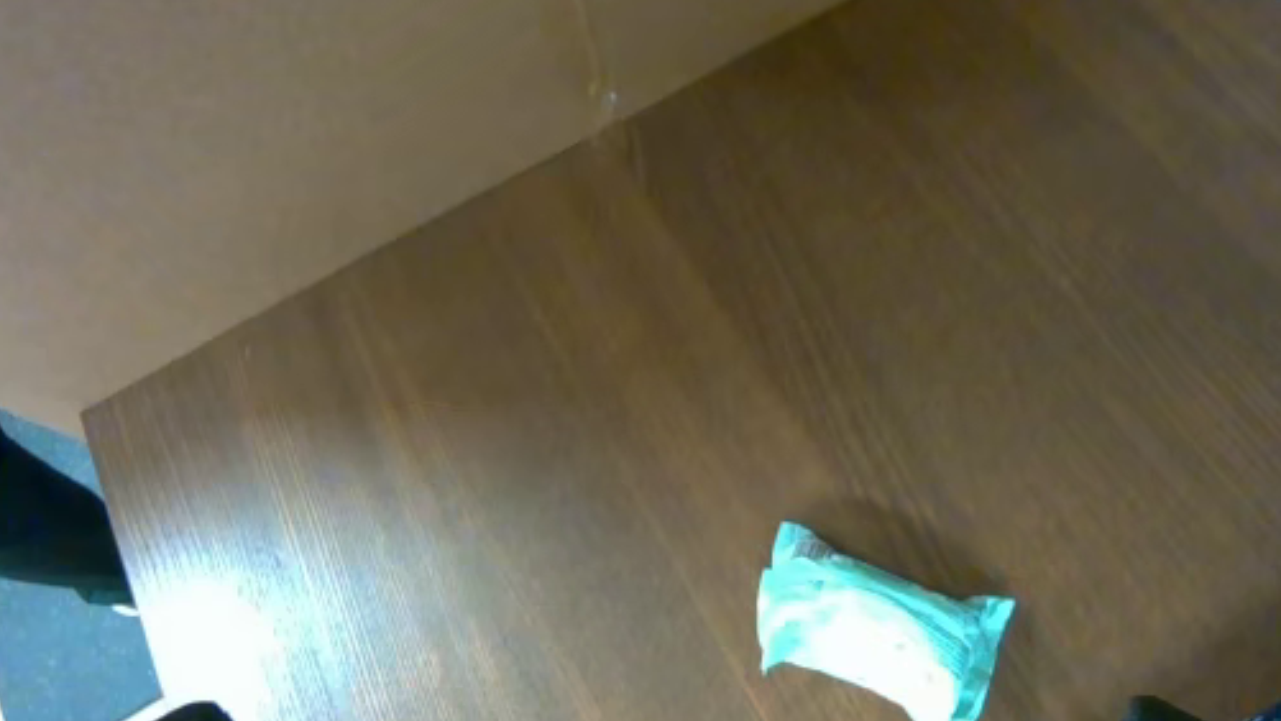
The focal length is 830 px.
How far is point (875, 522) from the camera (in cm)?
44.4
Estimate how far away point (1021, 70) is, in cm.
53.5
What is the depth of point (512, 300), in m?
0.517
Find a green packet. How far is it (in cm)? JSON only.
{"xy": [852, 622], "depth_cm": 38.9}
